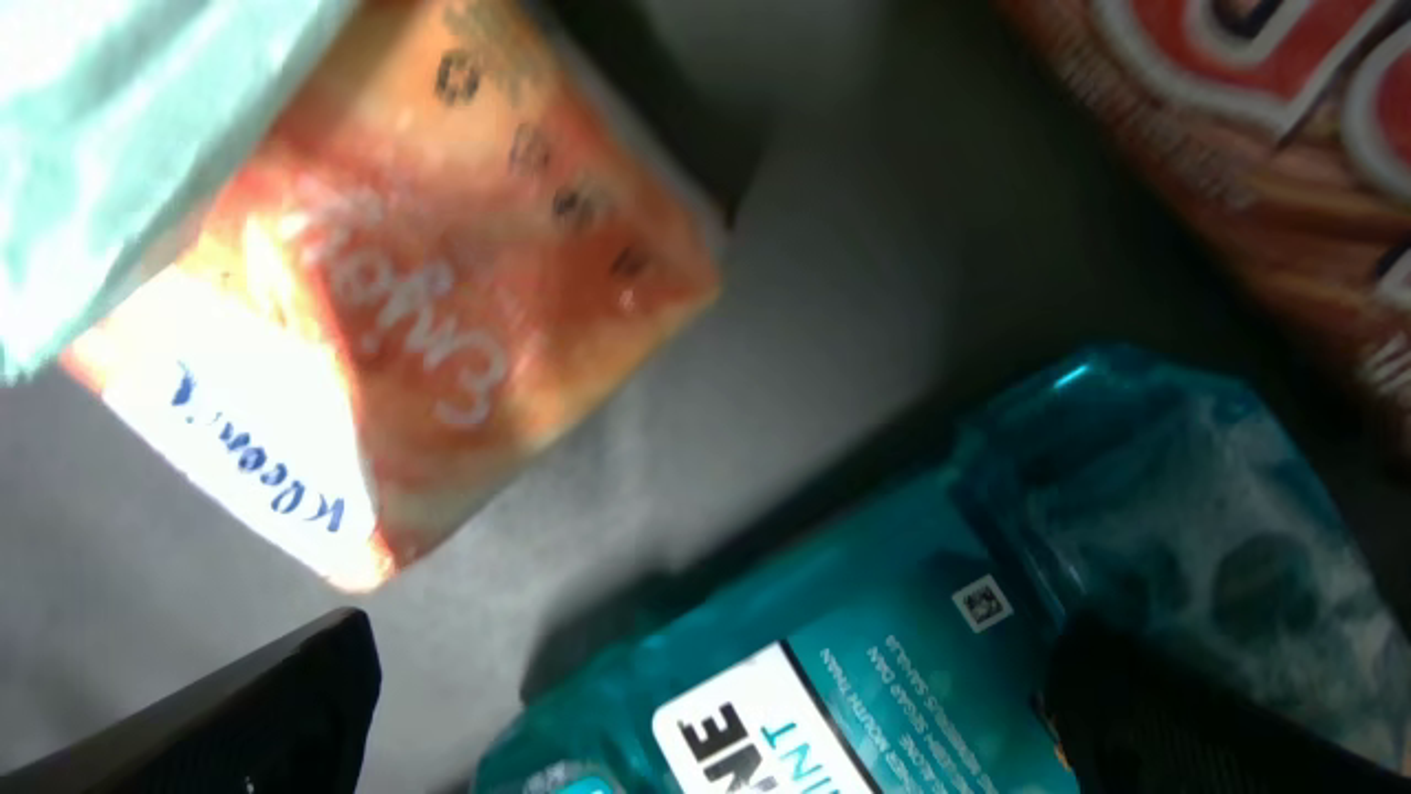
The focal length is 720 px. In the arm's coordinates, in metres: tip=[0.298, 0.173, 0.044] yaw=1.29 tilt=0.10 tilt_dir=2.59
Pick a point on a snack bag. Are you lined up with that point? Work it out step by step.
Snack bag: at (1246, 91)
Going straight down, the gripper lands at: (702, 539)
Gap right in the picture ≈ 0.060 m
Gap up in the picture ≈ 0.069 m
Picture right, in the arm's axes = (cos(yaw), sin(yaw)) = (cos(1.29), sin(1.29)) = (0.277, 0.961)
Picture up, in the arm's axes = (-sin(yaw), cos(yaw)) = (-0.961, 0.277)
Move = gap right × picture right + gap up × picture up = 0.060 × (0.277, 0.961) + 0.069 × (-0.961, 0.277) = (-0.050, 0.077) m
Target = tip + move = (0.298, 0.173) + (-0.050, 0.077) = (0.248, 0.250) m
Distance to move = √((-0.050)² + 0.077²) = 0.092 m
Lined up (within 0.02 m)? 0.092 ≥ 0.02, so no
